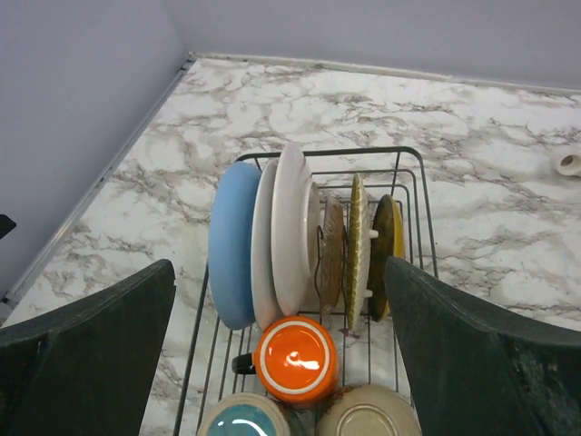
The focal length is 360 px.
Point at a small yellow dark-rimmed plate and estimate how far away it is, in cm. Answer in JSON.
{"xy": [389, 240], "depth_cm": 36.5}
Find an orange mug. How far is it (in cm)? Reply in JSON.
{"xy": [295, 359], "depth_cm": 35.2}
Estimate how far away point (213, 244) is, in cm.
33.9
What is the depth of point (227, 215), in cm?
34.3
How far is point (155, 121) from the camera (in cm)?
74.8
